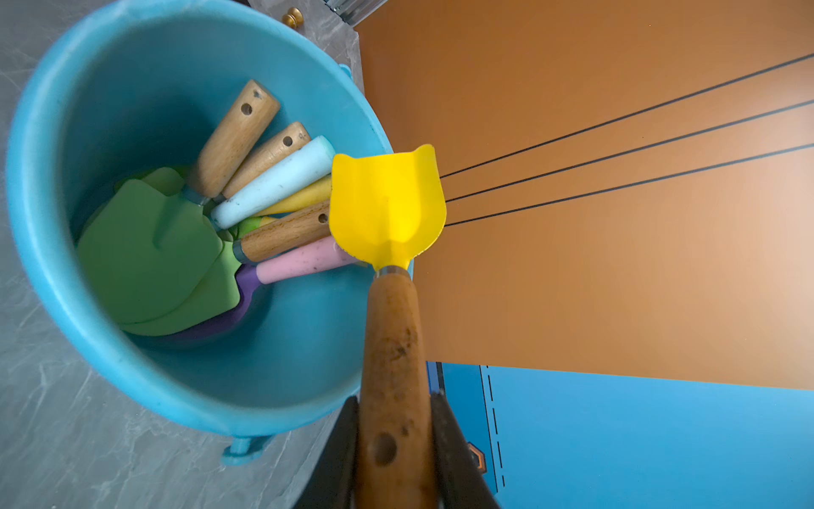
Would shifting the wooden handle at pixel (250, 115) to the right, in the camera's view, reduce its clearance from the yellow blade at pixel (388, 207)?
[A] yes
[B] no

[A] yes

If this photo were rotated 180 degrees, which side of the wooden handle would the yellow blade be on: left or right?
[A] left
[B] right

[A] left

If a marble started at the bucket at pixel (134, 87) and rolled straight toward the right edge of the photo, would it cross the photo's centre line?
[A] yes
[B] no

[A] yes

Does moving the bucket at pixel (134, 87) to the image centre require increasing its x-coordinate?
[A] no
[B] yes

[B] yes

